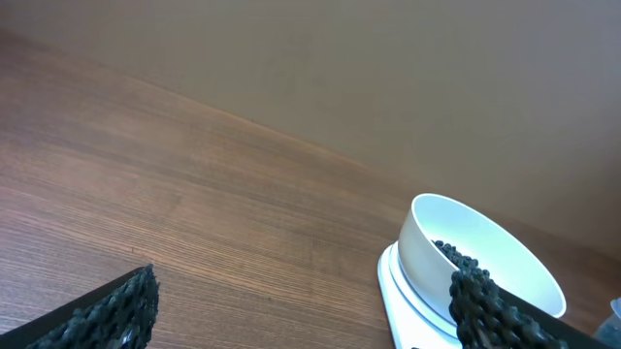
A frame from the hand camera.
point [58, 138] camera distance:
0.356 meters
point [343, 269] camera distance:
0.365 meters
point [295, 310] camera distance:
0.293 meters
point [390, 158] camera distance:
0.650 meters
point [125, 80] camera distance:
0.533 meters
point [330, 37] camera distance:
0.532 meters
